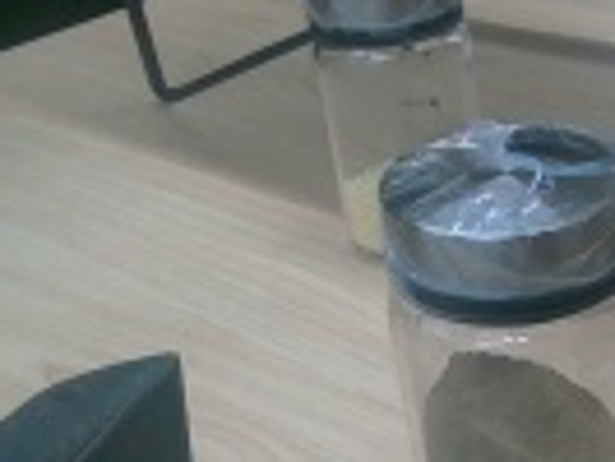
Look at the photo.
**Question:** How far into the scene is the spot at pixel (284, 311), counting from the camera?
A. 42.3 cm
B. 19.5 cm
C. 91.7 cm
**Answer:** A. 42.3 cm

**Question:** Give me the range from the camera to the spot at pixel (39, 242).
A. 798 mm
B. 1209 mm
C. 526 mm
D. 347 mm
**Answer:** C. 526 mm

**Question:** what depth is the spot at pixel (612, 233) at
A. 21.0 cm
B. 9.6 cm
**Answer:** A. 21.0 cm

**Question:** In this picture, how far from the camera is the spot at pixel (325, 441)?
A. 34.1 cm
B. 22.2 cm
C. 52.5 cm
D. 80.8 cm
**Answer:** A. 34.1 cm

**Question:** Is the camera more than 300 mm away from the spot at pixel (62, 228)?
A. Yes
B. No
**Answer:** A. Yes

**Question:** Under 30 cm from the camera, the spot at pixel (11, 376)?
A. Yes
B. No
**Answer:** B. No

